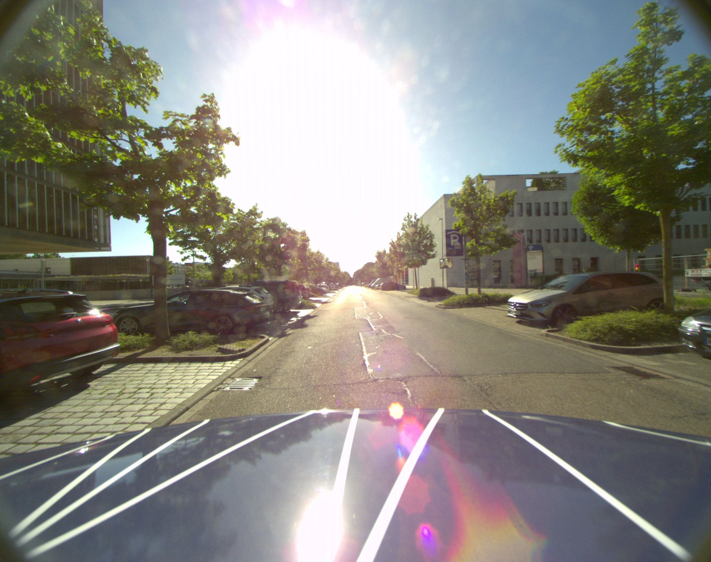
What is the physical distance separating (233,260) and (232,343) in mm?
27984

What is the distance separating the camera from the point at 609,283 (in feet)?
24.8

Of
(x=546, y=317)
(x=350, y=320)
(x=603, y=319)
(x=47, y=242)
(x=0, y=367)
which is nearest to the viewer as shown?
(x=0, y=367)

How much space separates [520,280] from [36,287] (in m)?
76.3

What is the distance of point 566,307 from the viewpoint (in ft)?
24.2

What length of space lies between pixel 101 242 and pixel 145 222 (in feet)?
78.7

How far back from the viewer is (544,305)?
7.30m

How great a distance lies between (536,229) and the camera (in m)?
41.5

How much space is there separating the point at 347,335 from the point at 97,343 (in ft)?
17.6

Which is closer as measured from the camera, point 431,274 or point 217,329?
point 217,329

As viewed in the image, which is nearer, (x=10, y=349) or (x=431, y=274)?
(x=10, y=349)

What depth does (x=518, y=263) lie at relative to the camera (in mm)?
32417

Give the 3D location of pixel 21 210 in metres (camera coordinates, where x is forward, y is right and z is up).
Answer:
(16.83, -22.61, 4.92)

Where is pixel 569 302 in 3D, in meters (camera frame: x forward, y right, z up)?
(7.37, 6.26, -0.56)

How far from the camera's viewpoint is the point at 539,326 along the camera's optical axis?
8.06 meters

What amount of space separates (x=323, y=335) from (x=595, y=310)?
8177mm

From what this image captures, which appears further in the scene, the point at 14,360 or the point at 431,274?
the point at 431,274

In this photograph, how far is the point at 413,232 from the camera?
2696 centimetres

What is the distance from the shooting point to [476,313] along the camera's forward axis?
11.4m

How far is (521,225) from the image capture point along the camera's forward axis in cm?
4143

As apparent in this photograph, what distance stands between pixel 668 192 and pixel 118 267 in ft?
242

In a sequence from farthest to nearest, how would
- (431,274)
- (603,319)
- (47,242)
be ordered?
1. (431,274)
2. (47,242)
3. (603,319)

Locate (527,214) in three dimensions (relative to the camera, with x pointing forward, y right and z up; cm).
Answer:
(4150, 2837, 1155)
